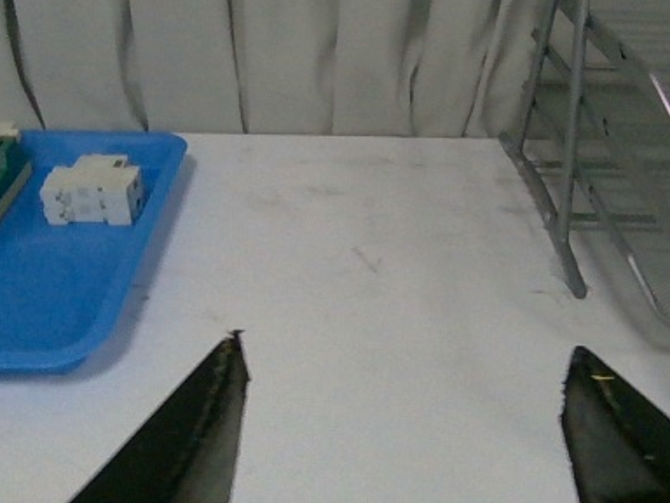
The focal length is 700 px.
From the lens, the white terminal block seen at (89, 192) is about 58.3 cm away.
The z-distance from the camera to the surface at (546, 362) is 47.9 cm.
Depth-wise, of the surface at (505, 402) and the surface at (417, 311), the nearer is the surface at (505, 402).
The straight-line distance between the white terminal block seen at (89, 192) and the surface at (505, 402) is 37.0 cm.
